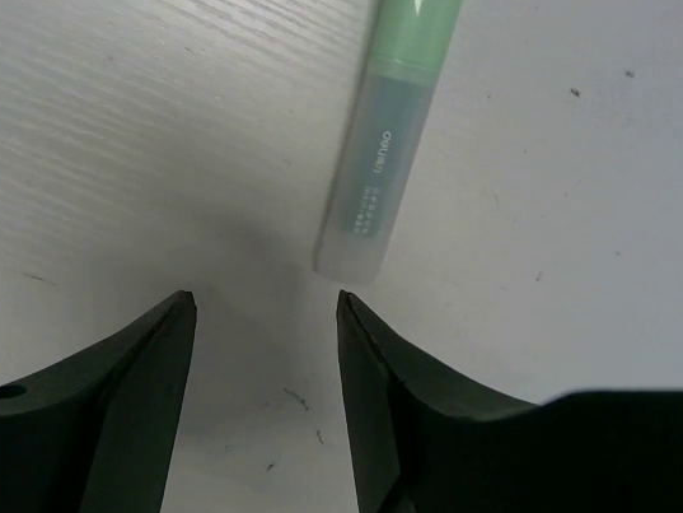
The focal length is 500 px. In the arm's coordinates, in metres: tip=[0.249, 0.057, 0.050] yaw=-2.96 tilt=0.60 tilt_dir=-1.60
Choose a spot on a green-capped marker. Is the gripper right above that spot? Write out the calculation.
Green-capped marker: at (394, 113)
Where the gripper would land: (254, 261)
Error right in the image ≈ 0.044 m
Error up in the image ≈ 0.054 m
Image right, in the arm's axes = (cos(yaw), sin(yaw)) = (cos(-2.96), sin(-2.96)) = (-0.984, -0.181)
Image up, in the arm's axes = (-sin(yaw), cos(yaw)) = (0.181, -0.984)
Move = error right × image right + error up × image up = 0.044 × (-0.984, -0.181) + 0.054 × (0.181, -0.984) = (-0.034, -0.061) m
Goal = tip + move = (0.249, 0.057) + (-0.034, -0.061) = (0.215, -0.004) m
Distance to move = √((-0.034)² + (-0.061)²) = 0.070 m
Lined up (within 0.02 m)? 0.070 ≥ 0.02, so no
